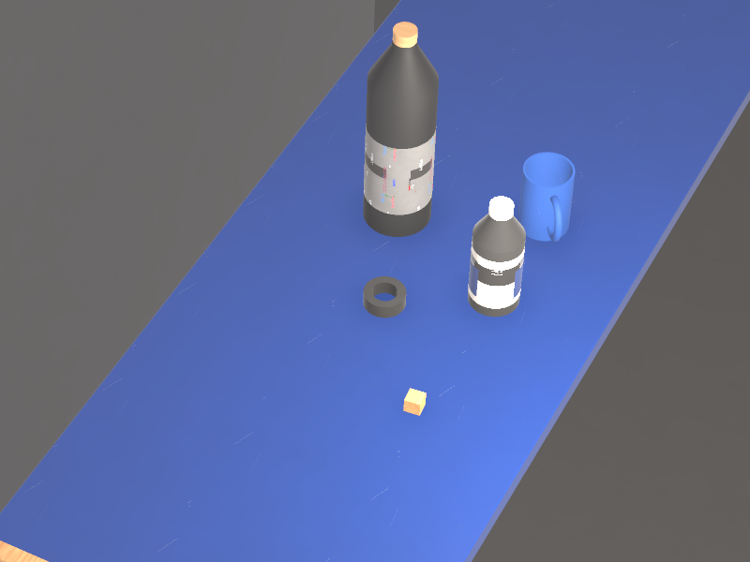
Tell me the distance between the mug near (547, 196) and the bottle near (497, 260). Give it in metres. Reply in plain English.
A string stretched from the mug near (547, 196) to the bottle near (497, 260) would measure 0.15 meters.
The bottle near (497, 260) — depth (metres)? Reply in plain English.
The image puts the bottle near (497, 260) at a depth of 3.10 meters.
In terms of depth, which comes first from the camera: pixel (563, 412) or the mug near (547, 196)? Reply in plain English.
Weighing pixel (563, 412) against the mug near (547, 196) for camera distance, the nearer is the mug near (547, 196).
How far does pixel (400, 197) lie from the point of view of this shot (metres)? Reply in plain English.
Pixel (400, 197) has a depth from the camera of 3.21 meters.
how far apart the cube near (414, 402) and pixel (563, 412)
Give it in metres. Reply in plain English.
The segment joining the cube near (414, 402) and pixel (563, 412) has a length of 1.30 meters.
